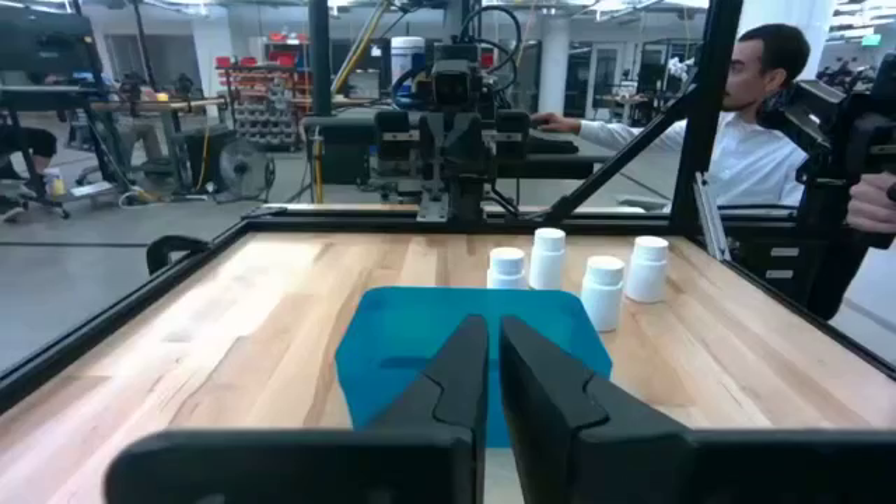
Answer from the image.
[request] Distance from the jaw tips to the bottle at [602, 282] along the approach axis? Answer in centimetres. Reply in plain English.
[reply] It's 32.5 centimeters.
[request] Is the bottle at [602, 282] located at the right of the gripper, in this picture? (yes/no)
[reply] Yes
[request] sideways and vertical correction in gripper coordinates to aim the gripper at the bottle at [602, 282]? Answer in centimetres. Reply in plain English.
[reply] Shift 14.1 centimeters to the right and 12.4 centimeters down.
